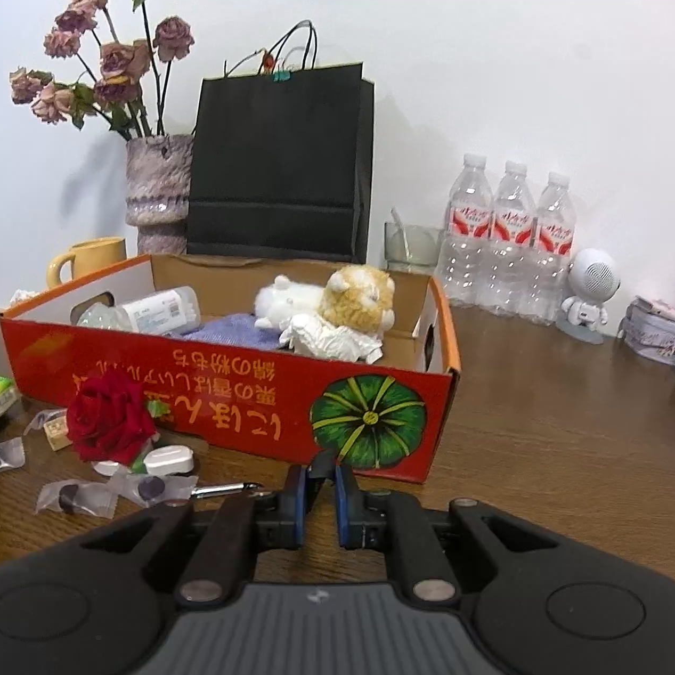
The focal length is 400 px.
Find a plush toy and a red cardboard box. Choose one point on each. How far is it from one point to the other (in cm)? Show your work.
Plush toy: pixel (358, 293), depth ~ 29.3 cm
Red cardboard box: pixel (281, 404), depth ~ 20.7 cm
Offset in the image plane ~ 9.2 cm
Depth offset = 29.3 - 20.7 = 8.6 cm
Straight-line distance = sqrt(offset in the image plane**2 + depth offset**2) = sqrt(9.2**2 + 8.6**2) = 12.6 cm
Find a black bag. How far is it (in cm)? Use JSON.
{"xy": [281, 168], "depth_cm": 47.1}
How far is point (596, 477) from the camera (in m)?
0.218
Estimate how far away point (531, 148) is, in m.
0.450
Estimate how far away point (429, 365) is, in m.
0.280
